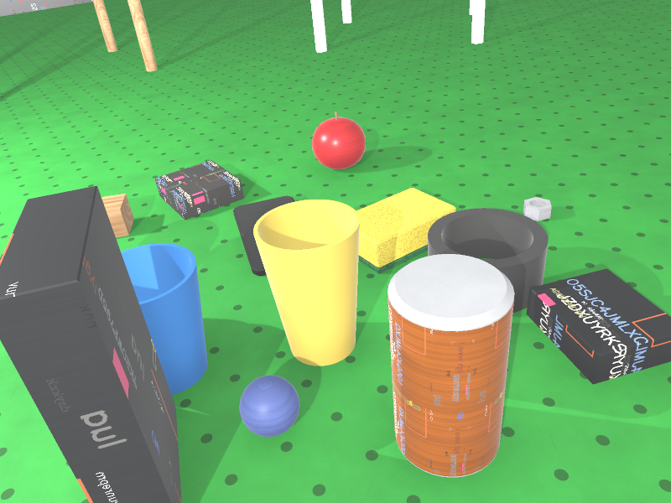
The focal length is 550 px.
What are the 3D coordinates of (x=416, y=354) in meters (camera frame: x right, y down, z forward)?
(0.042, 0.053, 0.282)

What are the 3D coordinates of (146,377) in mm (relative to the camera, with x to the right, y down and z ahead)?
(-108, 72, 313)

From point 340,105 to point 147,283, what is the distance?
0.64 m

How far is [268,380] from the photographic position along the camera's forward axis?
357mm

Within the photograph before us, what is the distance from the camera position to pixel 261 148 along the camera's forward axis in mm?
829

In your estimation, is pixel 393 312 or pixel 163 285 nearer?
pixel 393 312

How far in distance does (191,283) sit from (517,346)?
247mm

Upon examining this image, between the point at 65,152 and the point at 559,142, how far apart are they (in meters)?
0.77

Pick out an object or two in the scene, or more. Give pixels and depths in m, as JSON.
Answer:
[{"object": "sponge", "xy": [397, 228], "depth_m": 0.516}, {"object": "nut", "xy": [537, 209], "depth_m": 0.566}, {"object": "cup", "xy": [313, 275], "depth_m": 0.364}, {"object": "box", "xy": [601, 324], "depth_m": 0.388}]

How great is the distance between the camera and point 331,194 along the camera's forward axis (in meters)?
0.67

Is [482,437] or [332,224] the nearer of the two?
[482,437]

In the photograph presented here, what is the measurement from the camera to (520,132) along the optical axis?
2.587 ft

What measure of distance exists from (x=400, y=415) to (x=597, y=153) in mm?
530

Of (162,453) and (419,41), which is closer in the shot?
(162,453)

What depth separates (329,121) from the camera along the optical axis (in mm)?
706

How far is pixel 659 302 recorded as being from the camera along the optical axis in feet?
1.46

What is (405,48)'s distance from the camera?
51.76 inches

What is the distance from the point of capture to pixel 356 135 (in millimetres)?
699
